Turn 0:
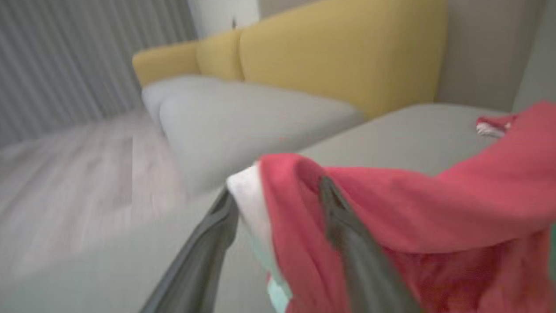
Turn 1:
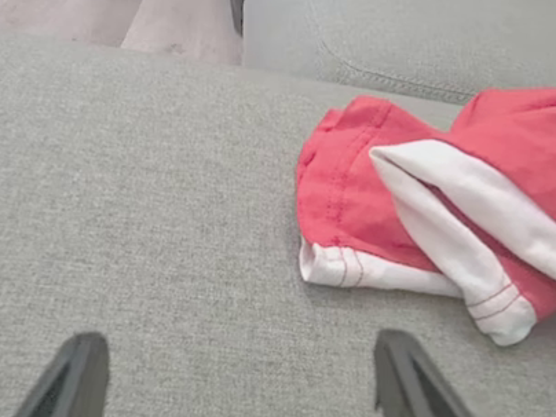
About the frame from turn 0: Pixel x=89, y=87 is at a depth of 266 centimetres.
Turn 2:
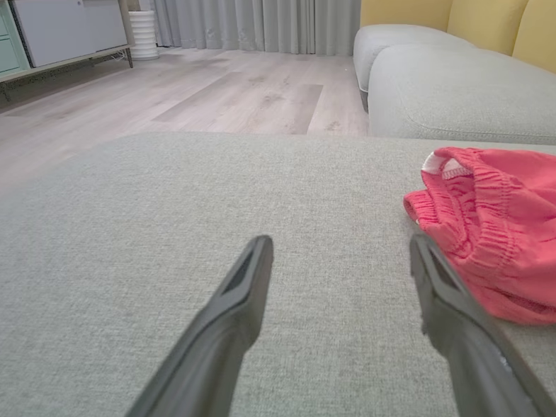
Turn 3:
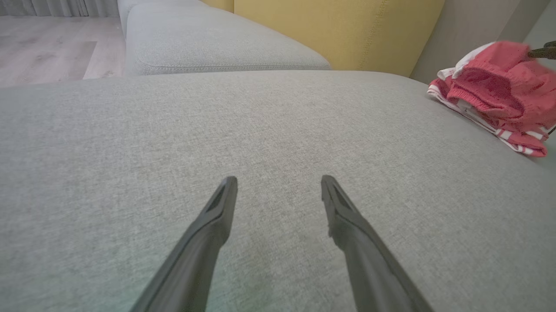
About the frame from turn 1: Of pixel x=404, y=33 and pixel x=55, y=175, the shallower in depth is pixel x=55, y=175.
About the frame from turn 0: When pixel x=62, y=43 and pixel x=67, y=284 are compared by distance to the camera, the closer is pixel x=67, y=284.
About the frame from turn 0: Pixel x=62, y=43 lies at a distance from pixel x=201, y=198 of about 341 centimetres.
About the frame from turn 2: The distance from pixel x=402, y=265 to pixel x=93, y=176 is 31 centimetres.
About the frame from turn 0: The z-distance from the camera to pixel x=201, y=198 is 34 centimetres.
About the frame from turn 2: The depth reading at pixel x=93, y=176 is 37 centimetres.
